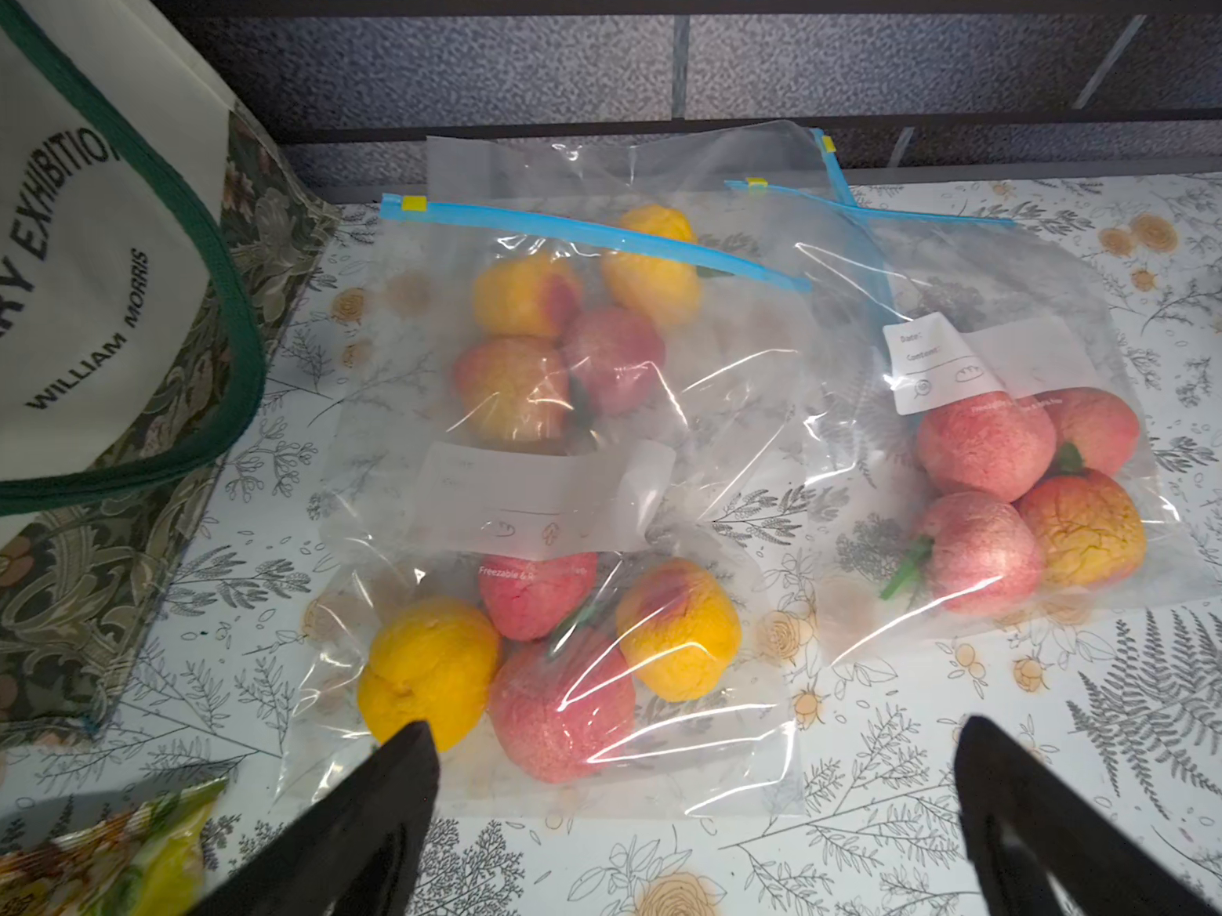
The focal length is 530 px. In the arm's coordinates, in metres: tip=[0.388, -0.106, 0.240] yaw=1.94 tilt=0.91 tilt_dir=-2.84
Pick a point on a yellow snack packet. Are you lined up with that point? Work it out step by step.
Yellow snack packet: pixel (92, 854)
Going straight down, the gripper lands at: (660, 718)
Offset right in the image ≈ -0.261 m
Offset up in the image ≈ -0.052 m
Image right, in the arm's axes = (cos(yaw), sin(yaw)) = (cos(1.94), sin(1.94)) = (-0.361, 0.933)
Image up, in the arm's axes = (-sin(yaw), cos(yaw)) = (-0.933, -0.361)
Move = offset right × image right + offset up × image up = -0.261 × (-0.361, 0.933) + (-0.052) × (-0.933, -0.361) = (0.143, -0.225) m
New position = tip + move = (0.388, -0.106) + (0.143, -0.225) = (0.531, -0.331) m
Length of the move = √(0.143² + (-0.225)²) = 0.267 m
Lined up (within 0.02 m)? 0.267 ≥ 0.02, so no
